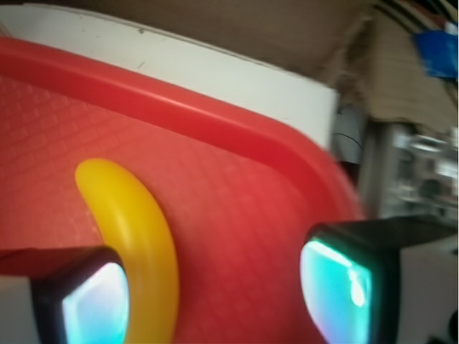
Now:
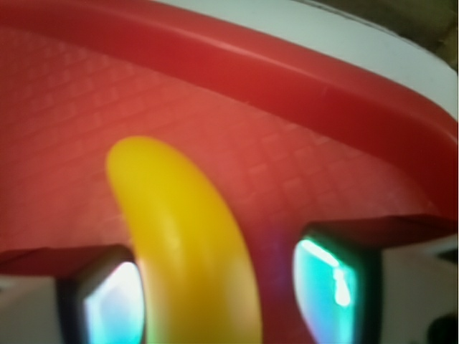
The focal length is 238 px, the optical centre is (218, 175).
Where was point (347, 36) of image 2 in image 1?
[244, 73]
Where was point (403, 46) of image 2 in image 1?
[287, 77]
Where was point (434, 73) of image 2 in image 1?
[309, 95]
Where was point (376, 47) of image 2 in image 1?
[265, 80]
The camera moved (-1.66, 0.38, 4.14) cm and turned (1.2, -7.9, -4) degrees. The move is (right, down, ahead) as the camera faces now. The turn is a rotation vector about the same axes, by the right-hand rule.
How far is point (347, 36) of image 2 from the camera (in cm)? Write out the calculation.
Same point in image 1: (244, 73)
Lens distortion: too large to triangulate
Estimated depth ≈ 9.7 cm
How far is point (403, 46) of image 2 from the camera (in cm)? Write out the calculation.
Same point in image 1: (287, 77)
Lens distortion: too large to triangulate
Estimated depth ≈ 9.6 cm
